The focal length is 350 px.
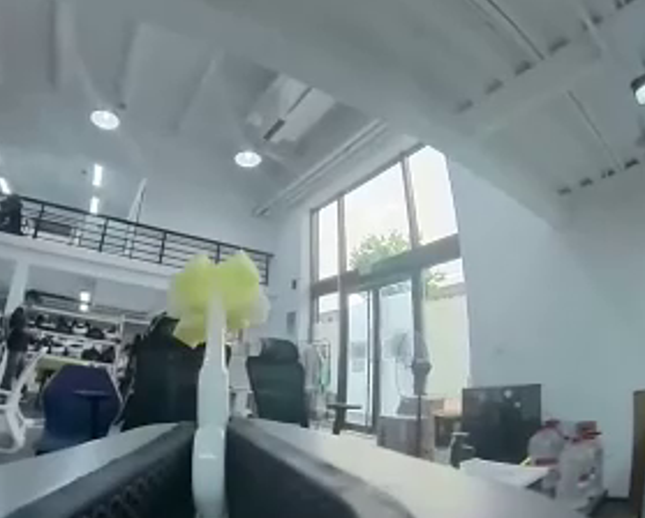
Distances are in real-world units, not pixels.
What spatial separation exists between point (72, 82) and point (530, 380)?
7.607 m

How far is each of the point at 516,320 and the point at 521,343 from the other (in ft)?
0.803

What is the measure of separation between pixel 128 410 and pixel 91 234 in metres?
5.705

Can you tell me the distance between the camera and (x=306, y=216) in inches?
291.68

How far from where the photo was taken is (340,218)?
268.04 inches

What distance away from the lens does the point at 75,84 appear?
177.84 inches

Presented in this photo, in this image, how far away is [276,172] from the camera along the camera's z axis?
24.245 feet

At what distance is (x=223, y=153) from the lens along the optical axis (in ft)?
22.136

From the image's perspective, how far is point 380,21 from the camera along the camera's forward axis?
5.476 feet

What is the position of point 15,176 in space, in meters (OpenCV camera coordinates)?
(-5.722, -1.606, 4.835)

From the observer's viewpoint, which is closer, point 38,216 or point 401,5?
point 401,5

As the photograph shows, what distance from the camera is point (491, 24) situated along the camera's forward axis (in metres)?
1.696

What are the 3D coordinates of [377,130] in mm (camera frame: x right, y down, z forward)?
(927, -2002, 5479)

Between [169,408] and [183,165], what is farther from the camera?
[183,165]

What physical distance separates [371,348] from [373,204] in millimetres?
2424

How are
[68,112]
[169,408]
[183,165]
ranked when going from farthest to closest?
[183,165]
[68,112]
[169,408]

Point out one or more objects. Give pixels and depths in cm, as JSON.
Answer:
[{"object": "yellow sponge-headed brush", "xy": [218, 287], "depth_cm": 16.1}]

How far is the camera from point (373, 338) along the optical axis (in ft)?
18.520
